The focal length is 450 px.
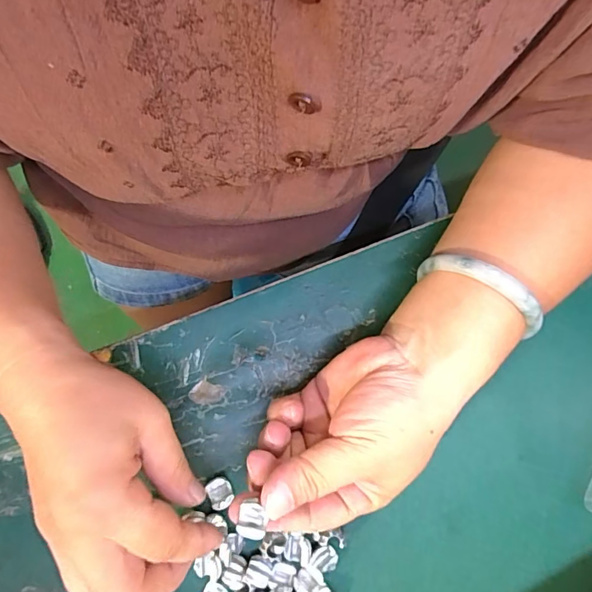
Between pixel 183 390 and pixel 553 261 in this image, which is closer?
pixel 553 261

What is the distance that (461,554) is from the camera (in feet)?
0.947

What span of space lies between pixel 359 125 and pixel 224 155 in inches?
2.59

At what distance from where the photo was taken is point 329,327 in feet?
0.954

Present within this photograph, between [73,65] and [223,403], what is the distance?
198mm

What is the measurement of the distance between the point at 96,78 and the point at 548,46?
0.196 meters

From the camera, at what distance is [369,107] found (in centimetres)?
19.4

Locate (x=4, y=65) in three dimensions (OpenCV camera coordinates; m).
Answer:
(-0.113, -0.089, 0.162)

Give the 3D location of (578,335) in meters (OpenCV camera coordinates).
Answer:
(0.189, 0.026, 0.313)

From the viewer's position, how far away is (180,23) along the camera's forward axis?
164 millimetres

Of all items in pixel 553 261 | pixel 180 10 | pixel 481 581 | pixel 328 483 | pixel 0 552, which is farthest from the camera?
pixel 481 581

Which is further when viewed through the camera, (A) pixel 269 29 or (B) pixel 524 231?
(B) pixel 524 231

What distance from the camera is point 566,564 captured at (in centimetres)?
29.4

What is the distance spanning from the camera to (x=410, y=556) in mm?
286

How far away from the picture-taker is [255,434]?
28.2 centimetres

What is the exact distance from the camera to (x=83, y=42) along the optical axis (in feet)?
0.518

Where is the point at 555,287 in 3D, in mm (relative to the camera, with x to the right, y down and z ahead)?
(134, -5, 239)

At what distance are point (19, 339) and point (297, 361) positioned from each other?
0.155m

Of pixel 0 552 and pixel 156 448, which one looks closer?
pixel 156 448

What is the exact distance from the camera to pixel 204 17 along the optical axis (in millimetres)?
164

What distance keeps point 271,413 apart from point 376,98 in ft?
0.540

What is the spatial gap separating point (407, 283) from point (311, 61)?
16.3 centimetres

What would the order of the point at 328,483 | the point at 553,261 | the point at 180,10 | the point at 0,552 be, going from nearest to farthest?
the point at 180,10 → the point at 328,483 → the point at 553,261 → the point at 0,552
